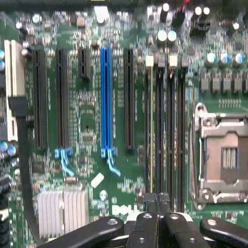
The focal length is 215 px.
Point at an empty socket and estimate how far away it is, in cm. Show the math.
Position in the image: (230, 157)
Endpoints: (229, 113), (229, 202)
Span in the image = 202 - 113 = 89 px
Real span ≈ 8.4 cm
Distance = focal length · real span / span in the image = 215 · 8.4 / 89 = 20.3 cm
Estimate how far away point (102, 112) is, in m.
0.193
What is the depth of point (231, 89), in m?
0.202
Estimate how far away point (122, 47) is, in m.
0.199
